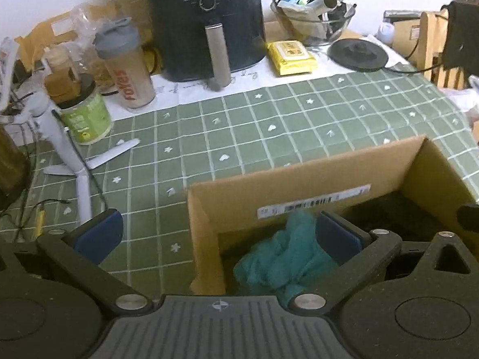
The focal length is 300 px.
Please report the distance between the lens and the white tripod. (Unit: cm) 44.8
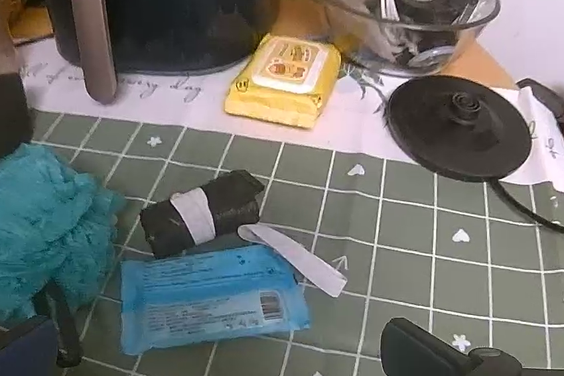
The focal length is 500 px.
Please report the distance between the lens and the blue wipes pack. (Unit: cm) 33.8
